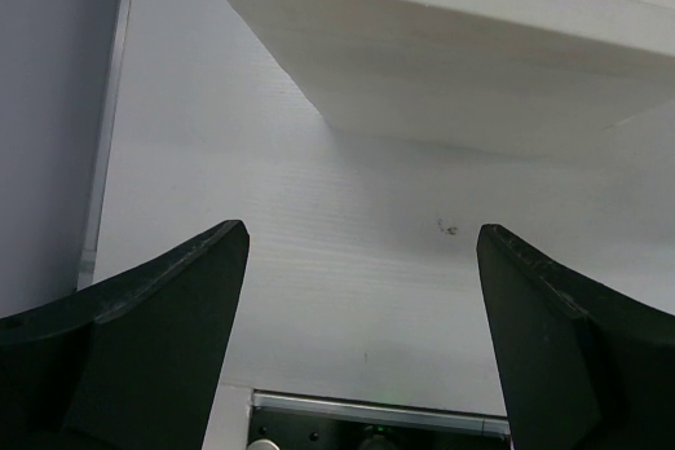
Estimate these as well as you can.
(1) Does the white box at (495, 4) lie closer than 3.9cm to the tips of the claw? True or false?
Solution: False
